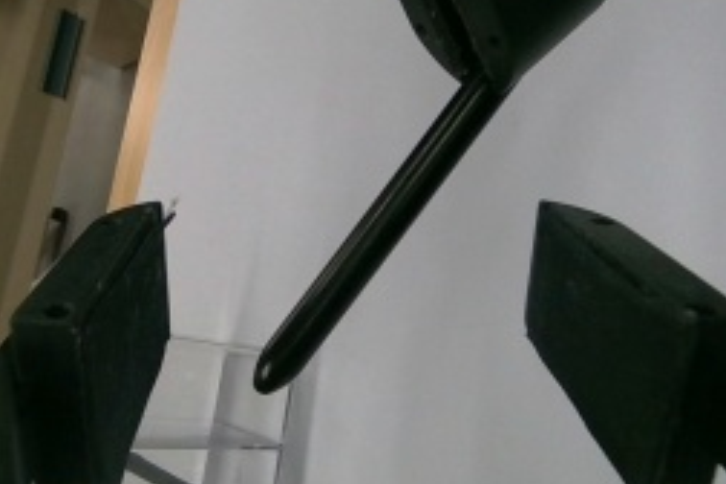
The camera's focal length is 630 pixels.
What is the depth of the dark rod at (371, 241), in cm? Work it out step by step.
Real span: about 6.4 cm
Edge pixels: (260, 390), (488, 85)
Apparent span = sqrt((488 - 260)^2 + (390 - 85)^2) = 381 px
Depth = focal length * real span / apparent span = 630 * 6.4 / 381 = 10.6 cm
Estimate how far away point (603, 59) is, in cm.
21.9
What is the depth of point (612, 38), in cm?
21.8
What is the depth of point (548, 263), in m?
0.093
